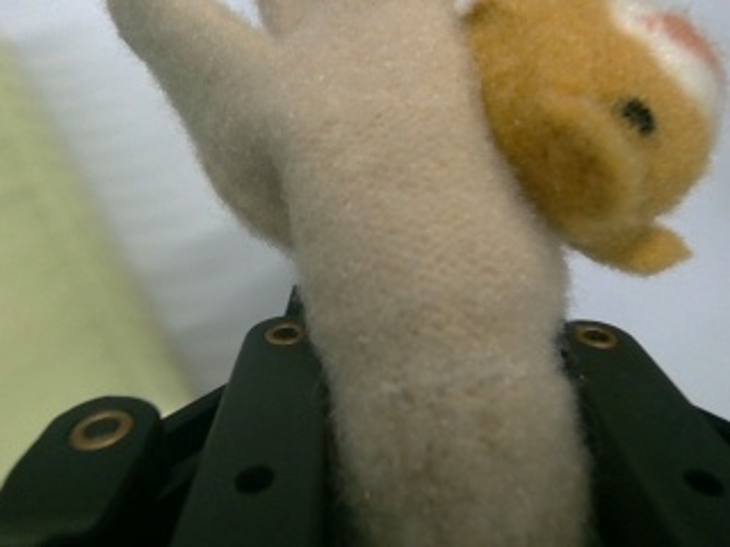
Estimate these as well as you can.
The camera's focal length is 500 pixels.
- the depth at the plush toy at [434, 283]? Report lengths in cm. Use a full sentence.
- The z-distance from the camera to the plush toy at [434, 283] is 6.5 centimeters.
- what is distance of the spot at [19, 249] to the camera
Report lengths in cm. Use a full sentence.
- The distance between the lens and the spot at [19, 249] is 22.4 centimeters.
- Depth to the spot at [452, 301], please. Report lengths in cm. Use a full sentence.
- The spot at [452, 301] lies at roughly 6.4 centimeters from the camera.
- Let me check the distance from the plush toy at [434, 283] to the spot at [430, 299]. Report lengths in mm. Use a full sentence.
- The distance from the plush toy at [434, 283] to the spot at [430, 299] is 2 millimeters.
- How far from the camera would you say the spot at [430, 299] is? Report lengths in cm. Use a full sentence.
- The z-distance from the camera to the spot at [430, 299] is 6.4 centimeters.
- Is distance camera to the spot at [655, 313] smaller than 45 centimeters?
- Yes.
